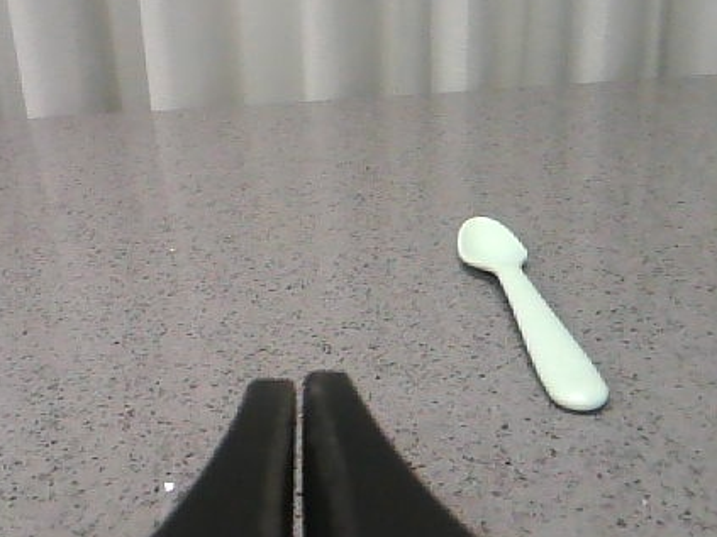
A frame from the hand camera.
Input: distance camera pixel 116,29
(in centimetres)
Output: 77.2 centimetres
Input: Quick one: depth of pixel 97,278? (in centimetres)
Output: 44.1 centimetres
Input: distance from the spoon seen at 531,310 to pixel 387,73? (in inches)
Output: 18.8 inches
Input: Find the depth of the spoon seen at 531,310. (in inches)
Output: 14.8 inches
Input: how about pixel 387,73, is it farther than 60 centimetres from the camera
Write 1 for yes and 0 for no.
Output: 1
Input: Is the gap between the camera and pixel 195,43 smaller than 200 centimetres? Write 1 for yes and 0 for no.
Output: 1
